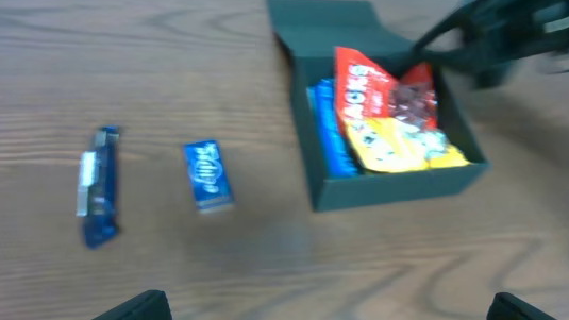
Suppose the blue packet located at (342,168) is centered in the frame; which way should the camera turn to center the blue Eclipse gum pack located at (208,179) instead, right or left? Left
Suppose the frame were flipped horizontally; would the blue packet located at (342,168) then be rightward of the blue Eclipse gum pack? No
